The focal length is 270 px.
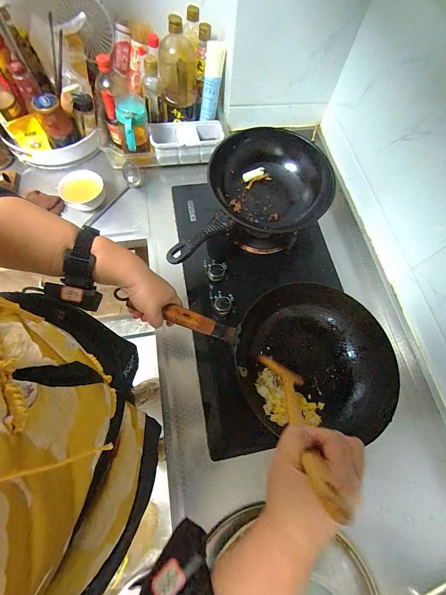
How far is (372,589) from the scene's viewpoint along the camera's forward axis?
0.472m

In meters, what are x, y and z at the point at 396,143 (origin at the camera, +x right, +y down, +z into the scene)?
(0.395, -0.350, 0.605)

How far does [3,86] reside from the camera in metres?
0.672

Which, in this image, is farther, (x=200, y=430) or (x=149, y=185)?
(x=200, y=430)

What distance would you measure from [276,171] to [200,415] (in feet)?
2.922

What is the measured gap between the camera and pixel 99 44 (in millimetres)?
717

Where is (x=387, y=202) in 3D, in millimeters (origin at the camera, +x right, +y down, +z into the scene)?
(442, -256, 716)

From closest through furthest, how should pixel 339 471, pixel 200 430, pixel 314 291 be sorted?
pixel 339 471 → pixel 314 291 → pixel 200 430

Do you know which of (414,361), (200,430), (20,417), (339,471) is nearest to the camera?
(20,417)

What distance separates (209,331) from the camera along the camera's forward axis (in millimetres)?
468

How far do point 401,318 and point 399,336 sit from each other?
0.148ft

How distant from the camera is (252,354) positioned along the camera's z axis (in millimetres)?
571

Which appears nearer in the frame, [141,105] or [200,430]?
[141,105]

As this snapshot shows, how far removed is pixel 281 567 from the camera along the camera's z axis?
211mm

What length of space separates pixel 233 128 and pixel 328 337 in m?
0.701

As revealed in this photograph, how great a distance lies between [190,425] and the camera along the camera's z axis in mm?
1027

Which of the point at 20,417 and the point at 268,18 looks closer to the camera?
the point at 20,417

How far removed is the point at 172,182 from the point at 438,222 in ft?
2.461

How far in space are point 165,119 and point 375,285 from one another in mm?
790

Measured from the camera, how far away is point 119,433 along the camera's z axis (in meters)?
0.332

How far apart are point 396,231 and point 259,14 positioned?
0.709 meters

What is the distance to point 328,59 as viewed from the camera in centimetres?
75.4

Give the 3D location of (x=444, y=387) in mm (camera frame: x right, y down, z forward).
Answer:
(480, 196, 577)
